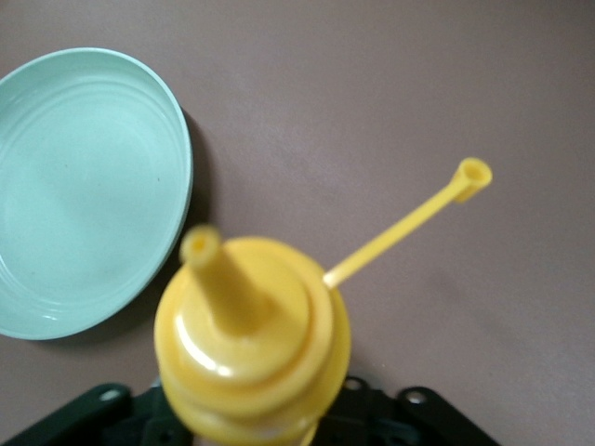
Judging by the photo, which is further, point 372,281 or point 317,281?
point 372,281

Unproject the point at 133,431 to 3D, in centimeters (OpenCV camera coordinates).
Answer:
(-4.6, 5.7, 9.8)

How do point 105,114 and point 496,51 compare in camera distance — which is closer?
point 496,51

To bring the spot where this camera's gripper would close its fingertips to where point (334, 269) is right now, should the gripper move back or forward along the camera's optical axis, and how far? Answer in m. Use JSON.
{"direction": "forward", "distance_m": 0.047}

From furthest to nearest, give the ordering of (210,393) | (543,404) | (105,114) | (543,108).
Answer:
(105,114)
(543,108)
(543,404)
(210,393)

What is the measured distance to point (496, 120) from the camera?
8.44 inches

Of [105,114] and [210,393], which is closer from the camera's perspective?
[210,393]

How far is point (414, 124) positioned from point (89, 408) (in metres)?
0.21

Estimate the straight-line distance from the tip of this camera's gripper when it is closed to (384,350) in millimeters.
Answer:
71

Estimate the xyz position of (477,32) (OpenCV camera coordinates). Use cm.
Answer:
(11.3, -12.3, 22.7)

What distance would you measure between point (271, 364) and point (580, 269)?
7.49 inches

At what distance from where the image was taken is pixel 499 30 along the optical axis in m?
0.23

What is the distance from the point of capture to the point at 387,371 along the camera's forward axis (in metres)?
0.20

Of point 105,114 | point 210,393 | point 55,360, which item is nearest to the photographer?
point 210,393

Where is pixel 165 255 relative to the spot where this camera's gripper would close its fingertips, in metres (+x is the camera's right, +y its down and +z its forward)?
(-0.069, -0.041, 0.048)

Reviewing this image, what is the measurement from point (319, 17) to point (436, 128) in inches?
4.57

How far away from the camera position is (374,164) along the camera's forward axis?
22.4cm

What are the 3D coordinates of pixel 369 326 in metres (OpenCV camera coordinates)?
(0.040, 0.059, 0.206)

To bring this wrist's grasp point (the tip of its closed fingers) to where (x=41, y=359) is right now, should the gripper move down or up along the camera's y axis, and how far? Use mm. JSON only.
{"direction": "down", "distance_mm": 33}

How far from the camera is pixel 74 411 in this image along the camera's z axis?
0.10 metres

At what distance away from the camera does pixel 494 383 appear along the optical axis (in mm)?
189

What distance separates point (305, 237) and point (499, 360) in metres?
0.13

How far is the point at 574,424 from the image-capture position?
0.18 metres

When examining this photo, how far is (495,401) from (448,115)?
0.16 metres

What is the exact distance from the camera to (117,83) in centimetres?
26.0

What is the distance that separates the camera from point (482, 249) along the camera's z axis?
0.20 metres

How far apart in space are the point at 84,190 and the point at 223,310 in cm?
22.9
